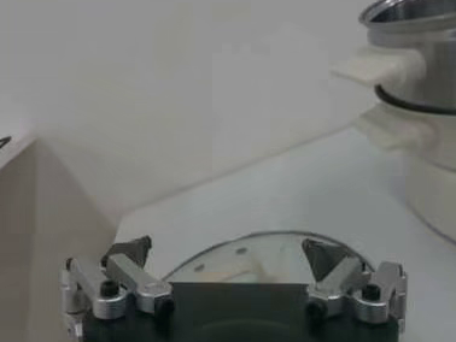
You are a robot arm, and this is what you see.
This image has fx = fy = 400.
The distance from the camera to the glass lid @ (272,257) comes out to 45.6 cm.
